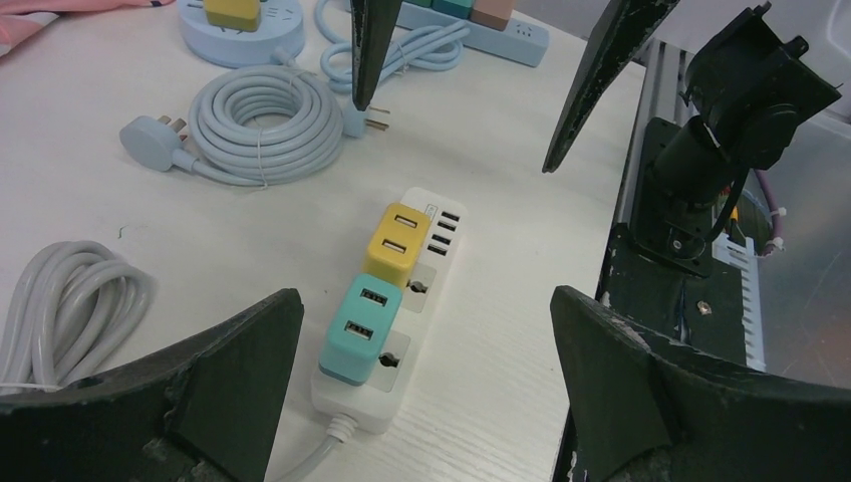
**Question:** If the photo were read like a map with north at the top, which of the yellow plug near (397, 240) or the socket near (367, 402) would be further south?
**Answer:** the socket

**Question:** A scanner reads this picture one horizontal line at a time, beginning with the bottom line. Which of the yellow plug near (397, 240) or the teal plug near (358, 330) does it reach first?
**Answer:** the teal plug

